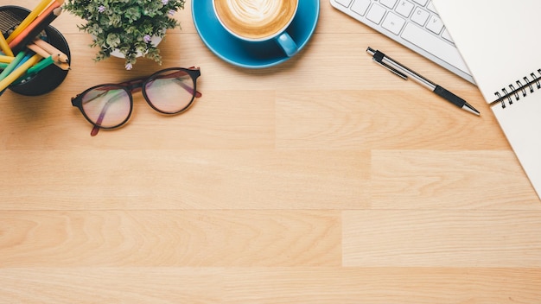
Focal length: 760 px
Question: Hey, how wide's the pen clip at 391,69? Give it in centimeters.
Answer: About 0.5 centimeters

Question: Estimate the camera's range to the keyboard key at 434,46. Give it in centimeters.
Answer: About 82.4 centimeters

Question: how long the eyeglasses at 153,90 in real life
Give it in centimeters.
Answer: About 13.6 centimeters

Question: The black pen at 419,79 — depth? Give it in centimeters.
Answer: About 82.5 centimeters

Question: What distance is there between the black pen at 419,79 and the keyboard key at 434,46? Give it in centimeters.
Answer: About 4.0 centimeters

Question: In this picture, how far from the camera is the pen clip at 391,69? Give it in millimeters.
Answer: About 828 millimeters

